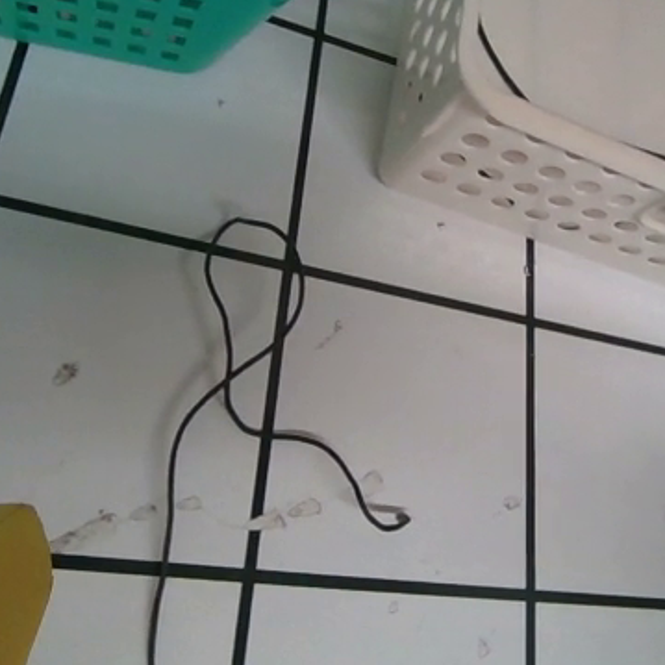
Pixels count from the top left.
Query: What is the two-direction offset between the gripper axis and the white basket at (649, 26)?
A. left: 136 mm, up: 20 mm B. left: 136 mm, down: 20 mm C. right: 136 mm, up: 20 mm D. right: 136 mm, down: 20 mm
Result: C. right: 136 mm, up: 20 mm
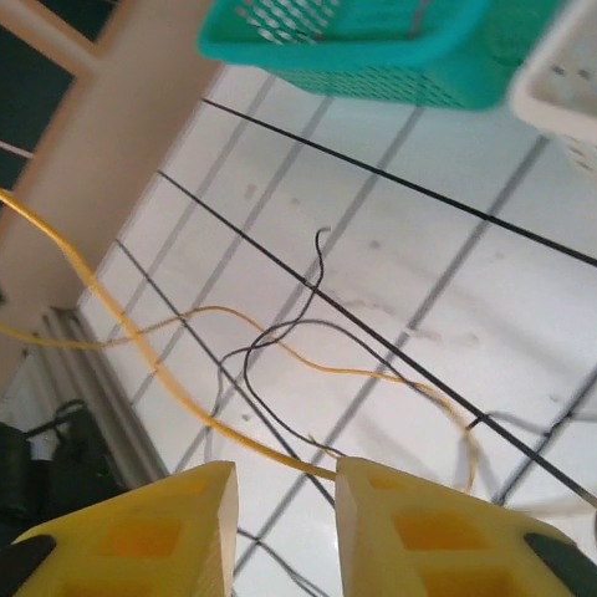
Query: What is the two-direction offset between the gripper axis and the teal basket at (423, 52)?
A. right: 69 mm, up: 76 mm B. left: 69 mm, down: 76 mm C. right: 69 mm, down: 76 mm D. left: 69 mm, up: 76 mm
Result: A. right: 69 mm, up: 76 mm
